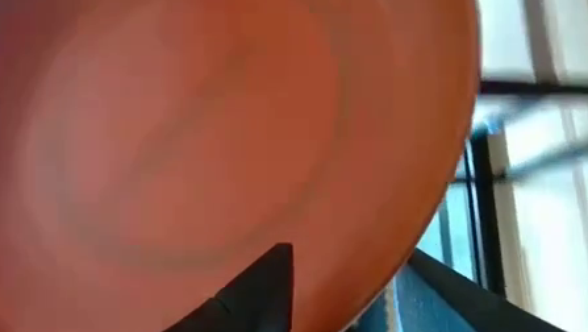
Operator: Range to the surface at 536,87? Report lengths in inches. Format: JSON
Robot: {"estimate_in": 6.8}
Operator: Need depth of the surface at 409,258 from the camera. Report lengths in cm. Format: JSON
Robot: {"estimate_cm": 9.6}
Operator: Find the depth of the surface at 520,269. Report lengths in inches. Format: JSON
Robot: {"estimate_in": 14.4}
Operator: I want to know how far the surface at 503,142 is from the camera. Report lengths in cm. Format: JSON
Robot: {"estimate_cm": 39.7}
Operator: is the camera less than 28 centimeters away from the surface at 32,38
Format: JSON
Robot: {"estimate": true}
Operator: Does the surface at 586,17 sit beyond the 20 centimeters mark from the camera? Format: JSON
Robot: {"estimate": true}
